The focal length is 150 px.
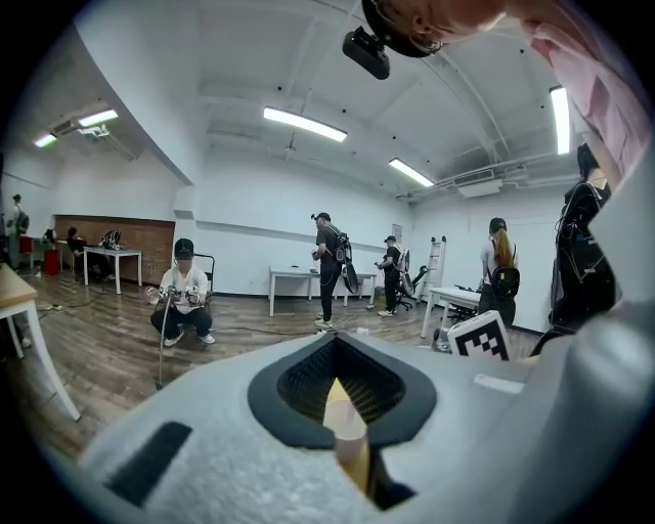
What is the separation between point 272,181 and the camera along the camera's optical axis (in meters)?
2.746

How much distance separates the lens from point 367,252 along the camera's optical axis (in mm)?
3766

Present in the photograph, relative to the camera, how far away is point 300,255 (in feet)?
10.379

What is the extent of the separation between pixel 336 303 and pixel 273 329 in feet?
5.281

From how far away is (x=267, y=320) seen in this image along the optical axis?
2.002 metres

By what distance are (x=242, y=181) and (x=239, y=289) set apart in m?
2.063

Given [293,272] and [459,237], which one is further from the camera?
[459,237]

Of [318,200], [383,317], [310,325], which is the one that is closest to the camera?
[310,325]

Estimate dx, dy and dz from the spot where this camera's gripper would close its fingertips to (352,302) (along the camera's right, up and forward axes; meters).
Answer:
(0.522, -0.897, 3.248)

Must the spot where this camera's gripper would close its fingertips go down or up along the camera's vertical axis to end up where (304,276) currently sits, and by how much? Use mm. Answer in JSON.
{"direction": "down", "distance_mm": 208}

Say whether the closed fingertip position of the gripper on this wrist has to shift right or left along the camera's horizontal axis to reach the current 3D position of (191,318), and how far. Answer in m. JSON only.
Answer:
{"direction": "left", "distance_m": 1.250}

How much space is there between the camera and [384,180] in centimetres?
339.6

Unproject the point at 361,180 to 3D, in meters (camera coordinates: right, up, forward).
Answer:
(0.793, 1.920, 3.442)

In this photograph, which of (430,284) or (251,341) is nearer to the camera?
(251,341)

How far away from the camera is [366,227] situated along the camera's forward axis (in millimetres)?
3688

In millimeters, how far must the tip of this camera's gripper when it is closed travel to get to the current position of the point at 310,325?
2147

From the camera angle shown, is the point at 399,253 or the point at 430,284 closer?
the point at 399,253

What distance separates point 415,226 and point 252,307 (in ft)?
15.243

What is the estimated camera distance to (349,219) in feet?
11.433

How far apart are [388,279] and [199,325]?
2943 millimetres

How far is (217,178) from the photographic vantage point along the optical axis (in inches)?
91.25

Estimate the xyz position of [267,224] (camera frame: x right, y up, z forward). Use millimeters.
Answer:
(-1175, 681, 2808)

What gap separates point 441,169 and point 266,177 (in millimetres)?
3736

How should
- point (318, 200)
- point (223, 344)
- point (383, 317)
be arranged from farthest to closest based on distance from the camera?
point (318, 200)
point (383, 317)
point (223, 344)

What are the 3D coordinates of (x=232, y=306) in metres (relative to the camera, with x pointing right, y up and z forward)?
(-1.566, -0.761, 2.228)

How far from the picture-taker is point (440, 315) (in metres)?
2.772

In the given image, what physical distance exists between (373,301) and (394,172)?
120.39 inches
